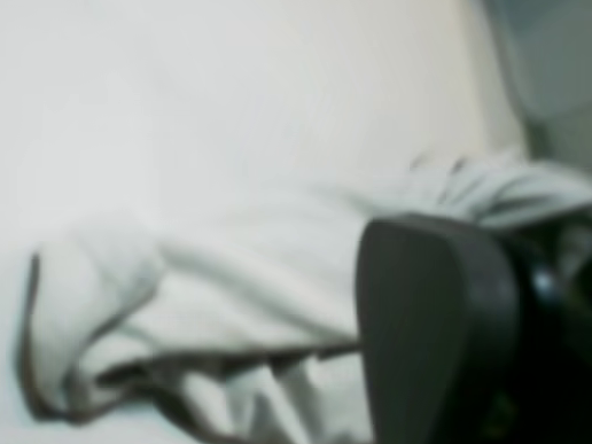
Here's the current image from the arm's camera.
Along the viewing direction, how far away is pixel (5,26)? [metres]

Roughly 0.215 metres

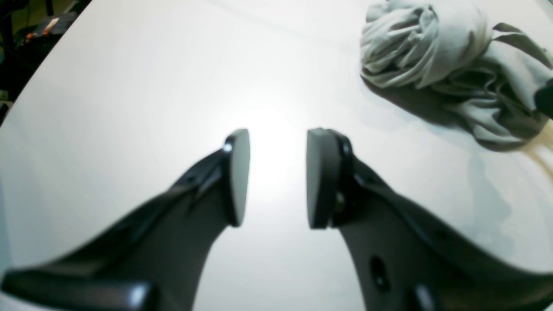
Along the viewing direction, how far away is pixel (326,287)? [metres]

Roughly 0.200 metres

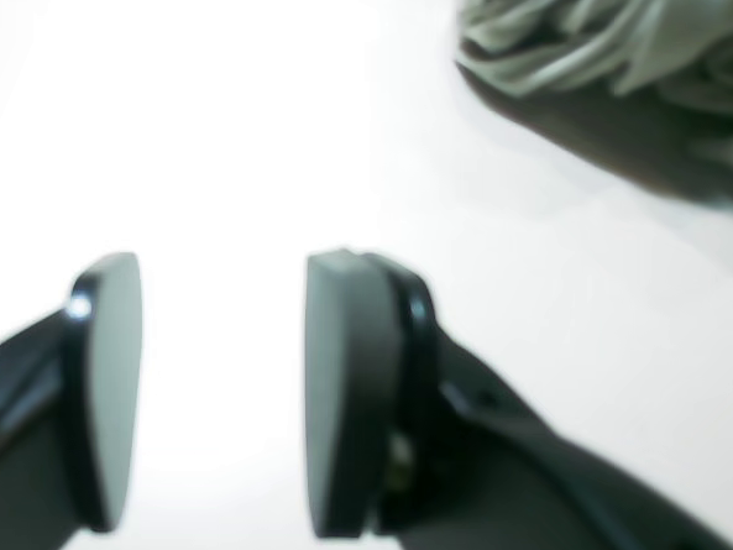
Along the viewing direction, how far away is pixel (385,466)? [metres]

Roughly 0.087 metres

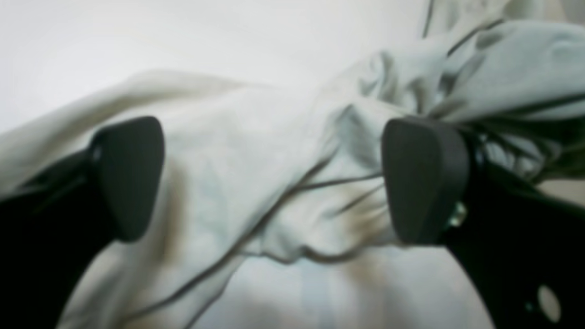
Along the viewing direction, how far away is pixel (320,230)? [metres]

Roughly 0.164 metres

